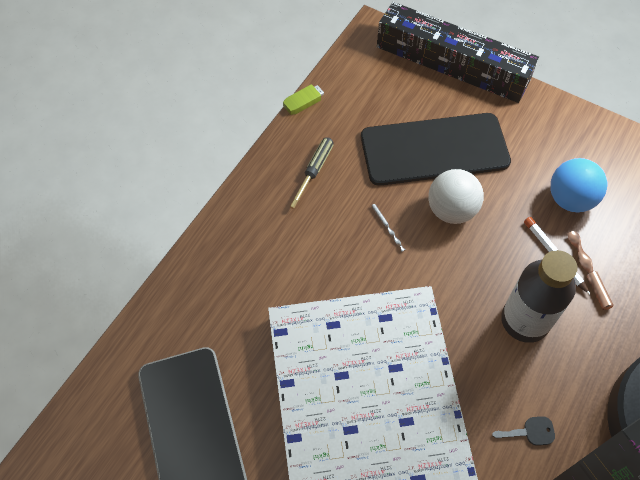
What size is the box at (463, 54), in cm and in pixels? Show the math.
Physical span ≈ 18.7 cm
Opposite edges: (379, 21), (530, 80)
Apparent span = √((530 - 379)² + (80 - 21)²) = 162 px
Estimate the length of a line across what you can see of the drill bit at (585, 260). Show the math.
Physical span ≈ 8.8 cm
Opposite edges: (572, 232), (608, 308)
Apparent span = √((608 - 572)² + (308 - 232)²) = 84 px
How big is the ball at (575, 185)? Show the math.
Physical span ≈ 5.5 cm
Opposite edges: (550, 185), (606, 185)
Apparent span = 606 - 550 = 56 px
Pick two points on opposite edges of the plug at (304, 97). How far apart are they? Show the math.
Physical span ≈ 4.7 cm
Opposite edges: (286, 108), (320, 89)
Apparent span = √((320 - 286)² + (108 - 89)²) = 39 px
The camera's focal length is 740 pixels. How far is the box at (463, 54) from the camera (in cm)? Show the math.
Depth = focal length × physical span / apparent span = 740 × 18.7 / 162 = 85.4 cm
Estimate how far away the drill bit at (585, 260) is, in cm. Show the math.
Depth = focal length × physical span / apparent span = 740 × 8.8 / 84 = 77.5 cm
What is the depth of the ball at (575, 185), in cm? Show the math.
Depth = focal length × physical span / apparent span = 740 × 5.5 / 56 = 72.7 cm
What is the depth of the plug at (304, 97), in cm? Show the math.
Depth = focal length × physical span / apparent span = 740 × 4.7 / 39 = 89.2 cm
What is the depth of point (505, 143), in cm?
83.5
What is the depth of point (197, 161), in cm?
179.5
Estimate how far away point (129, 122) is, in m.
1.851
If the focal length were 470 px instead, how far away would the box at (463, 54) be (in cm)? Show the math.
Depth = focal length × physical span / apparent span = 470 × 18.7 / 162 = 54.3 cm
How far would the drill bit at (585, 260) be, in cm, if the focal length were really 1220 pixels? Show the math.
Depth = focal length × physical span / apparent span = 1220 × 8.8 / 84 = 127.8 cm
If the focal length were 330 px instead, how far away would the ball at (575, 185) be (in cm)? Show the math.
Depth = focal length × physical span / apparent span = 330 × 5.5 / 56 = 32.4 cm
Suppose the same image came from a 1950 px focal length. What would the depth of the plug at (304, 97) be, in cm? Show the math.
Depth = focal length × physical span / apparent span = 1950 × 4.7 / 39 = 235.0 cm
